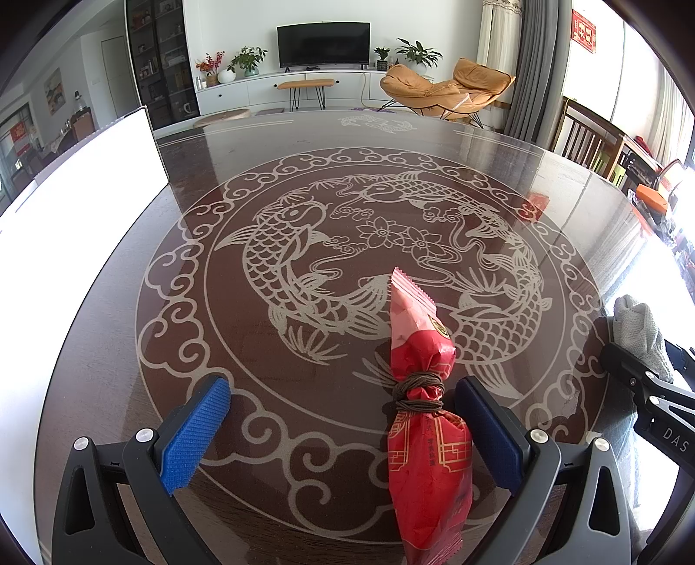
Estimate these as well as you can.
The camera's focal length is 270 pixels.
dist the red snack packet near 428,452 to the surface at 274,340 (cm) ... 8.6
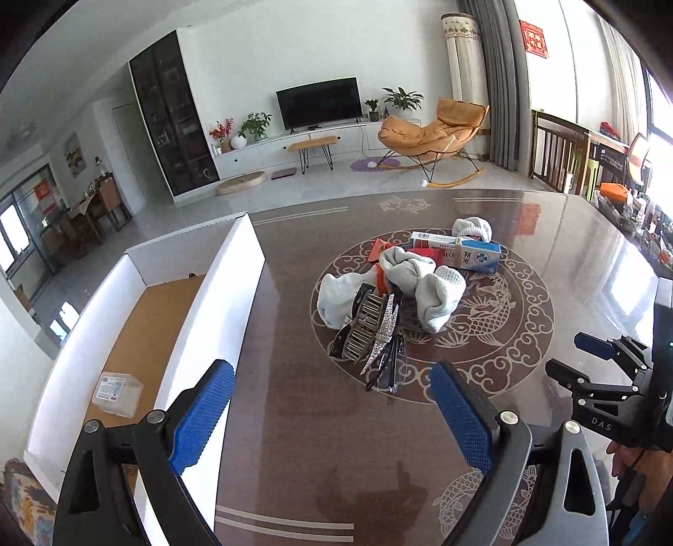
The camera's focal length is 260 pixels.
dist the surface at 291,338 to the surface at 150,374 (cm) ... 23.9
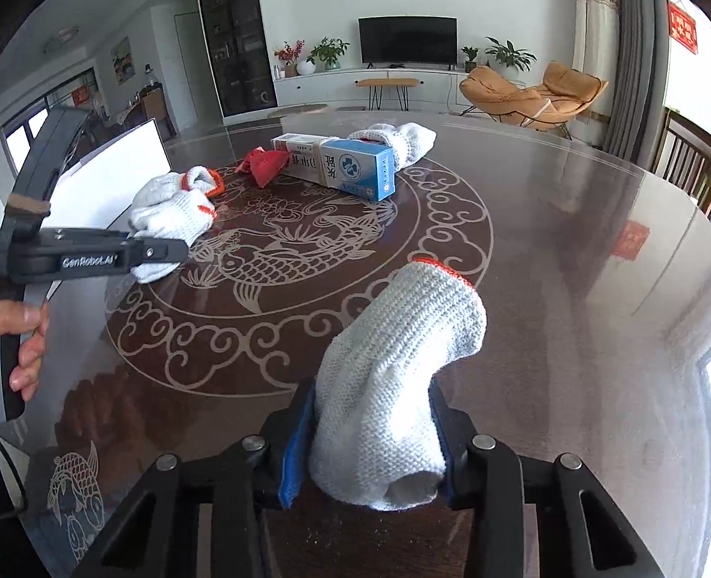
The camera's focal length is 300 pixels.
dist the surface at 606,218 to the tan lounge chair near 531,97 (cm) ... 142.9
